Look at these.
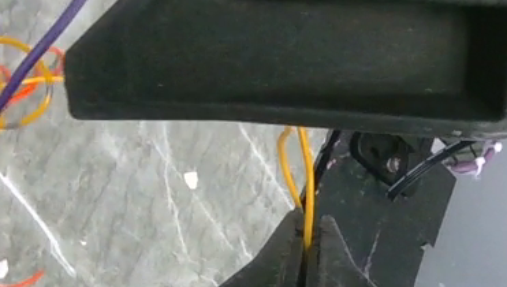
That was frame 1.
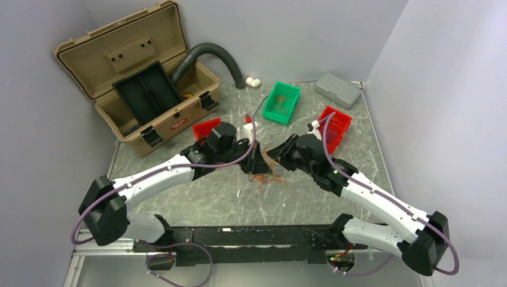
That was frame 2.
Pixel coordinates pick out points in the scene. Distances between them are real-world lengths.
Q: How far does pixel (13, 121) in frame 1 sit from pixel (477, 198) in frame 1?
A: 37 cm.
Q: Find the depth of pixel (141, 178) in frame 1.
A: 33 cm.
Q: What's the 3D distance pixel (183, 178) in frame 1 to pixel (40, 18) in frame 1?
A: 11 cm.
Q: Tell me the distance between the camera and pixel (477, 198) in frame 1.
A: 49 cm.
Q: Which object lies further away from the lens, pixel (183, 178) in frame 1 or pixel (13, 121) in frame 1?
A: Pixel (183, 178) in frame 1.
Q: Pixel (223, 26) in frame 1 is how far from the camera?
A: 11 cm.
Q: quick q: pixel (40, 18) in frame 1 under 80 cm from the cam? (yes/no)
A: Yes.
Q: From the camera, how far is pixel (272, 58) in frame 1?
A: 11 cm.
